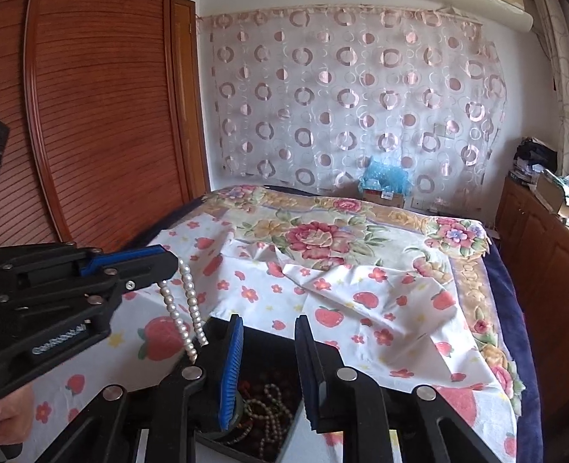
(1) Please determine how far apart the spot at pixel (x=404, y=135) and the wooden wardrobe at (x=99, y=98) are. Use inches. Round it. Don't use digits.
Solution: seventy-two inches
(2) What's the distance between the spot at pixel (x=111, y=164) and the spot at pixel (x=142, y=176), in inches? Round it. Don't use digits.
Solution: seven inches
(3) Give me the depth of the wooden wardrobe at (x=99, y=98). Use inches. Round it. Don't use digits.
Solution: twenty-eight inches
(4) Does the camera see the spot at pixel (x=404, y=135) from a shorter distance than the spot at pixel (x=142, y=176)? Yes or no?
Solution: no
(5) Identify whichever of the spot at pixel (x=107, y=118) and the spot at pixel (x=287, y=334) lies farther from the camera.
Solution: the spot at pixel (x=107, y=118)
